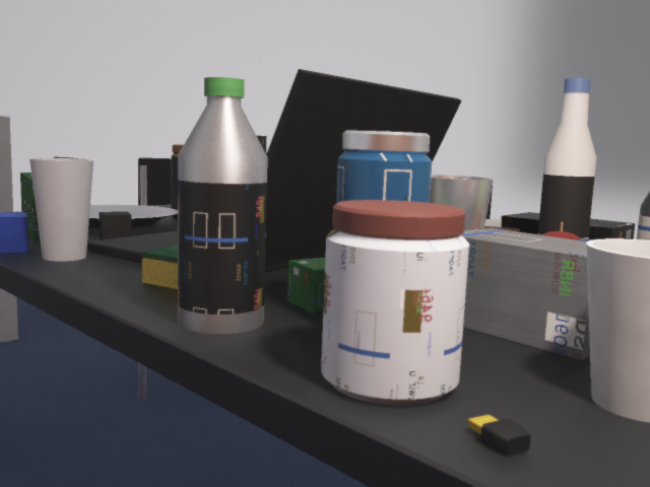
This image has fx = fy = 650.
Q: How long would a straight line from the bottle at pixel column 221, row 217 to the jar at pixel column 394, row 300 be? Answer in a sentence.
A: Between the bottle at pixel column 221, row 217 and the jar at pixel column 394, row 300, the distance is 0.173 metres.
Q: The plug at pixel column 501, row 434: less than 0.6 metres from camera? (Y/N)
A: Y.
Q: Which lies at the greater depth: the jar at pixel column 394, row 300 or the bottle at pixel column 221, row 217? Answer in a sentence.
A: Out of the jar at pixel column 394, row 300 and the bottle at pixel column 221, row 217, the one further from the camera is the bottle.
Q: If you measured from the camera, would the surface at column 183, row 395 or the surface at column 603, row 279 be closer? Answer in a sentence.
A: Of the surface at column 183, row 395 and the surface at column 603, row 279, the camera is closer to the surface at column 603, row 279.
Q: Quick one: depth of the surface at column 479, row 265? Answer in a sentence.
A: Measured from the camera, the surface at column 479, row 265 is 0.508 metres away.
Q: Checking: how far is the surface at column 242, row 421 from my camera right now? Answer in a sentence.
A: The surface at column 242, row 421 lies at roughly 2.181 metres from the camera.
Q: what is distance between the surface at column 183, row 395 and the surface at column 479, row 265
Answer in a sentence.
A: From the surface at column 183, row 395 to the surface at column 479, row 265 it is 2.055 metres.
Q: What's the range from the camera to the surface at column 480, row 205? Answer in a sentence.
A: The surface at column 480, row 205 is at a depth of 0.688 metres.
